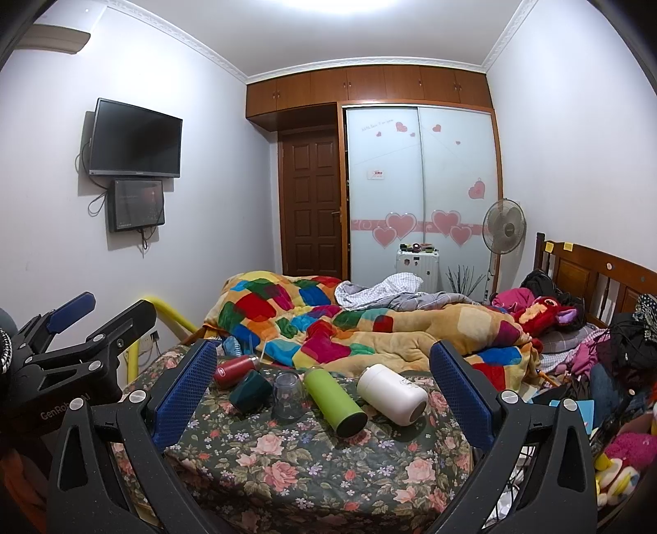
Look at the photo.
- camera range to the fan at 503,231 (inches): 59.8
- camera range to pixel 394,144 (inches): 82.1
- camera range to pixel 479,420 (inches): 2.7
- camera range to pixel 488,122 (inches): 69.1
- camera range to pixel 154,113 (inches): 43.8
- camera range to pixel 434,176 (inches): 80.9
